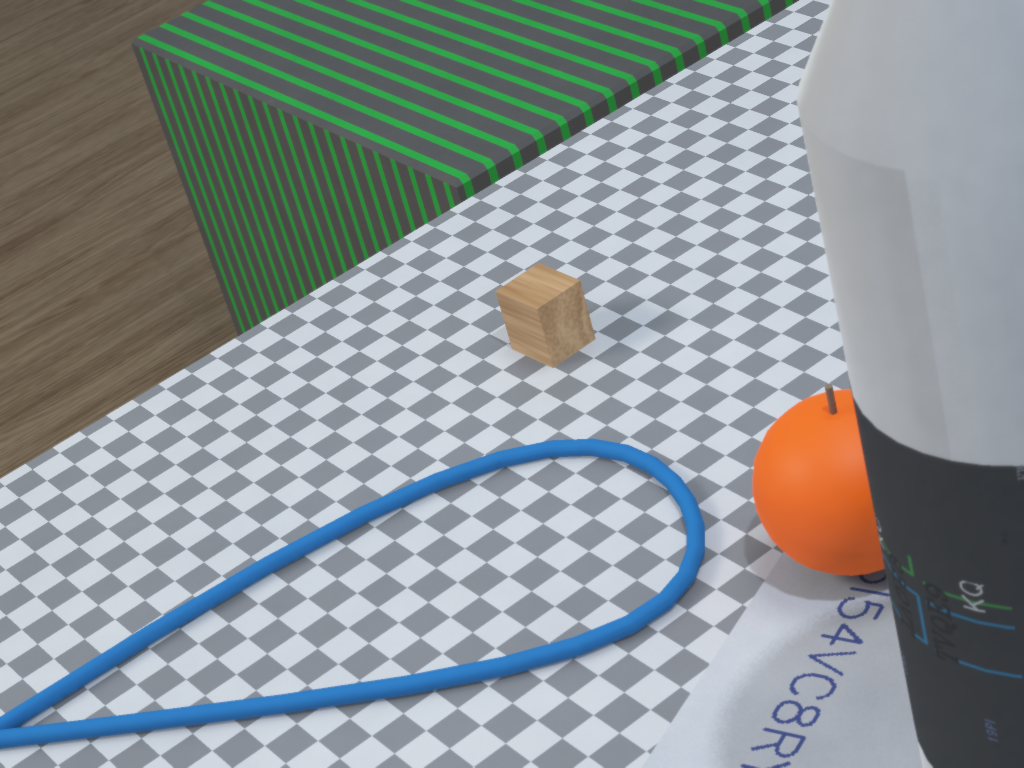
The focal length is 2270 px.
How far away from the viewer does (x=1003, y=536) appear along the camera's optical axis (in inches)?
20.58

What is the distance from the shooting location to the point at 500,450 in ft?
2.745

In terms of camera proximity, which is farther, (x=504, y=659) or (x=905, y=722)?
(x=504, y=659)

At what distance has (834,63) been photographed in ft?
1.604

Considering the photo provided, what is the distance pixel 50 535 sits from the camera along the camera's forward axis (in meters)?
0.861

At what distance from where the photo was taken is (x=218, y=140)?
2026mm

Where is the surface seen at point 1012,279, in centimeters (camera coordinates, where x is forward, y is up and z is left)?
(48.1, 2.2, -10.6)

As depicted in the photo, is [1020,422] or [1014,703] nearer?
[1020,422]

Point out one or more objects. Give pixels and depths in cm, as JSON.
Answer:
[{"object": "block", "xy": [545, 315], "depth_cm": 86.2}]

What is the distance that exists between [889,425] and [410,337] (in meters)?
0.412

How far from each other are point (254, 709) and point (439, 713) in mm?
63

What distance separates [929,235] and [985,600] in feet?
0.337

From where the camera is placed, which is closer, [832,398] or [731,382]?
[832,398]

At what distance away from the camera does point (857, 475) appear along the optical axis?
2.286 ft

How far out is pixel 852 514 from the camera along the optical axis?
698 mm

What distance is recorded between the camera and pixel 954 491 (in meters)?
0.522

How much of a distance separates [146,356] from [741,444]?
5.553 ft

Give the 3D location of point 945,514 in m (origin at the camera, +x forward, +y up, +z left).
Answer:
(0.528, -0.030, -0.101)
